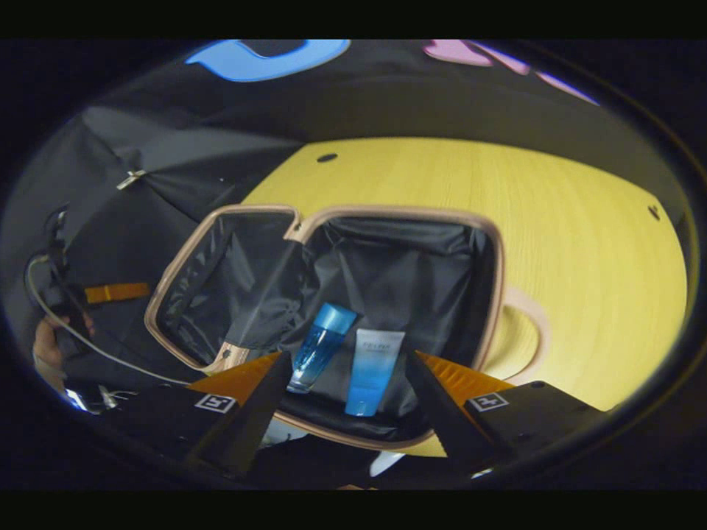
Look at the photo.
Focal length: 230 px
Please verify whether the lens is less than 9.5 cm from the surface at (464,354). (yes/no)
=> no
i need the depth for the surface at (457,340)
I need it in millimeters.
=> About 206 mm.
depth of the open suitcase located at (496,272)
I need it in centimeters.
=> Approximately 18.6 cm.
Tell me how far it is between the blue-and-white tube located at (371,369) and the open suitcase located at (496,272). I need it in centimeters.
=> 17.5 cm
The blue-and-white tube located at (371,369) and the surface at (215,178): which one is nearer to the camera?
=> It's the blue-and-white tube located at (371,369).
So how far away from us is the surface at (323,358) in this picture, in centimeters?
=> It's roughly 23.9 cm from the lens.
